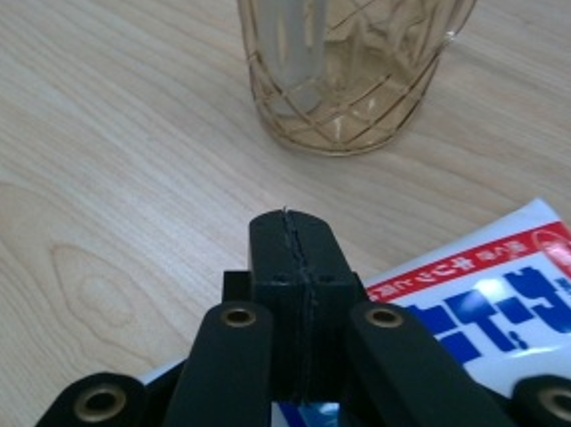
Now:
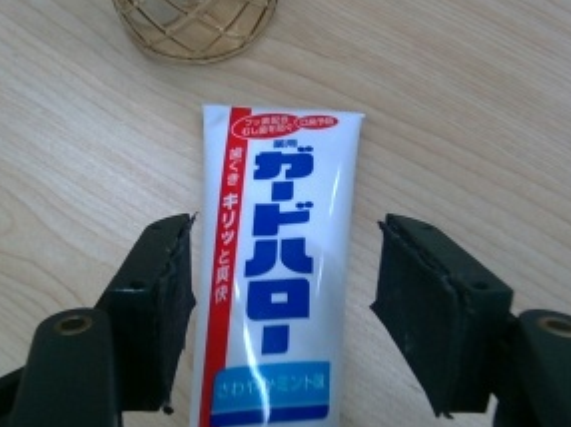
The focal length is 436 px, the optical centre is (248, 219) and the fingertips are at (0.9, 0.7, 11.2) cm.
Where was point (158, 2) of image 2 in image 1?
[310, 93]
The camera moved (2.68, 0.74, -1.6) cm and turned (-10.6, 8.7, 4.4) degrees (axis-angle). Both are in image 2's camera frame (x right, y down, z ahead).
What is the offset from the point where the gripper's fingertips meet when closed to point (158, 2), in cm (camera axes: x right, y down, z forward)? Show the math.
Match in image 1: (310, 93)
Lens distortion: small
With the camera's turn undone = (310, 93) rotated by (10.6, -8.7, -4.4) degrees = (232, -1)
Parallax in x = 232 - 158 = 74 px
Pixels from centre = 232 - 248 = -16 px
Depth = (focal length × move right - pixels from centre × move ahead) / parallax = (436 × 2.68 - (-16) × (-1.6)) / 74 = (1168.48 - 25.6) / 74 = 1142.88 / 74 = 15.4 cm
Right of the camera = (x - centre x) × depth / focal length = (158 - 248) × 15.4 / 436 = -3.2 cm
Down from the camera = (y - centre y) × depth / focal length = (2 - 219) × 15.4 / 436 = -7.7 cm
From the fingertips = (right, down, depth) - fingertips = (-3.2, -7.7, 15.4) - (0.9, 0.7, 11.2) = (-4.1, -8.4, 4.2) cm
Would the fingertips close on that exact spot? no
